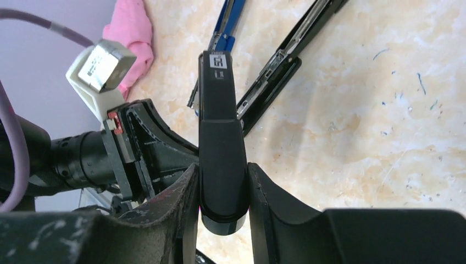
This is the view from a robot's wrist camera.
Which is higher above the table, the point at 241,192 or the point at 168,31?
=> the point at 241,192
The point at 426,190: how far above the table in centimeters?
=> roughly 0.0 centimetres
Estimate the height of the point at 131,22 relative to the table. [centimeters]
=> roughly 4.8 centimetres
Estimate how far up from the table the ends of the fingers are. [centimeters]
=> roughly 19.9 centimetres
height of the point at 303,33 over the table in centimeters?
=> roughly 2.4 centimetres
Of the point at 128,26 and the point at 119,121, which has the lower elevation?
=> the point at 128,26
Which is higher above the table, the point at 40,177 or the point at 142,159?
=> the point at 40,177
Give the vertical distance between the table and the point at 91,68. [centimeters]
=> roughly 23.6 centimetres
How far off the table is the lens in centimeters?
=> roughly 31.5 centimetres
